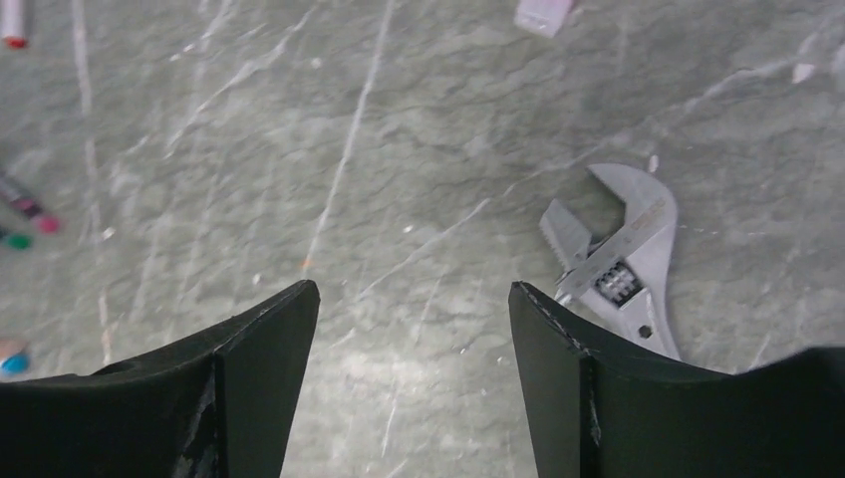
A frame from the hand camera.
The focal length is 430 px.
Query: To approach the magenta marker near (22, 201) from its side facing toward the gripper, should you come in from the right or left, in the camera's view?
Result: Right
Query: With x counting up from the image's left edge, would assigning the magenta marker near (22, 201)'s x to the silver adjustable wrench near (614, 266) by mistake give an x that is too small or too large?
Result: Too small
Query: Say the silver adjustable wrench near (614, 266) is blown leftward. Does it drift toward the edge or the middle of the image?
Result: The middle
